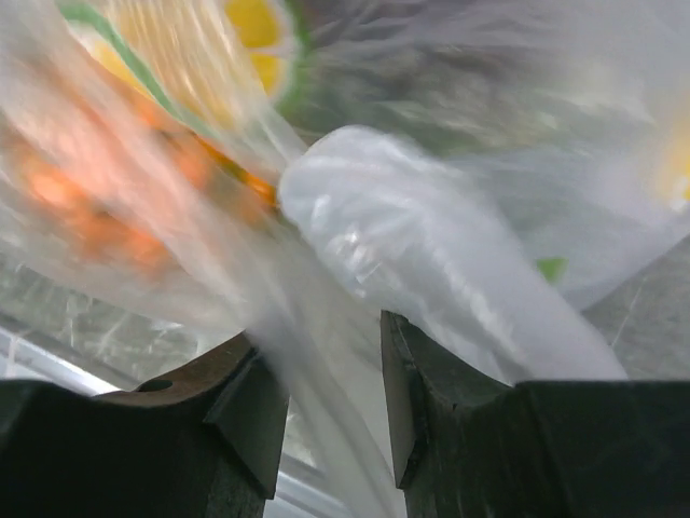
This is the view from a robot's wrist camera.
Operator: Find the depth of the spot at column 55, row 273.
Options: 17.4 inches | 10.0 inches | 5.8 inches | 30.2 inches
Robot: 10.0 inches
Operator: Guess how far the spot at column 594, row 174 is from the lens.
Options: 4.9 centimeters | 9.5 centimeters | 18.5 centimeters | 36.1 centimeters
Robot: 18.5 centimeters
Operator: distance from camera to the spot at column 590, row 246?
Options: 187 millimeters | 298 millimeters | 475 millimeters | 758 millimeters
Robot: 187 millimeters
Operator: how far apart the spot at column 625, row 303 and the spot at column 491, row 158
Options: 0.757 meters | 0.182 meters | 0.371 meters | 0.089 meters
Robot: 0.089 meters
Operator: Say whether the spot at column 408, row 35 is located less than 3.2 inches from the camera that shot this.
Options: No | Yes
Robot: No
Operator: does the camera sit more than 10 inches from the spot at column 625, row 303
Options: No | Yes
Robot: No
